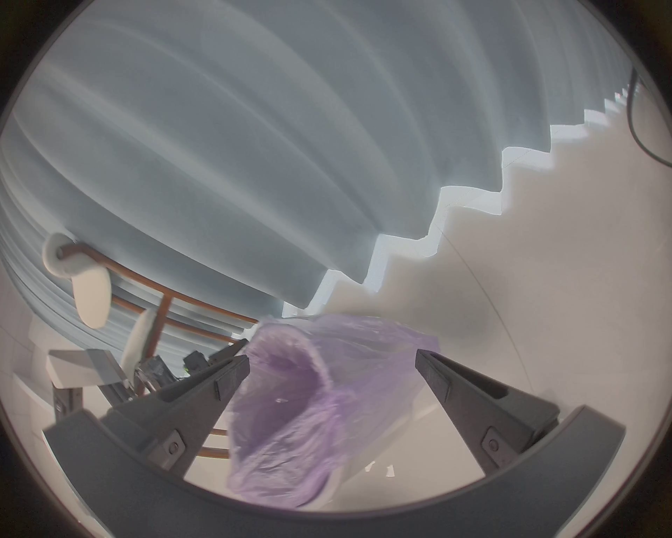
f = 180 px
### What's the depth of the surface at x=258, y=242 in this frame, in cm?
40 cm.

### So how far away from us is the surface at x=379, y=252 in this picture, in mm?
466 mm.

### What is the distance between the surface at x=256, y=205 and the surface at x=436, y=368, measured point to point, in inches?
11 in.

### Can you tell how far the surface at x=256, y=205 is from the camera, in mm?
253 mm.

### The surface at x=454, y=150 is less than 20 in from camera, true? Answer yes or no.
Yes.

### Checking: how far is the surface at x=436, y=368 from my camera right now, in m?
0.07 m.

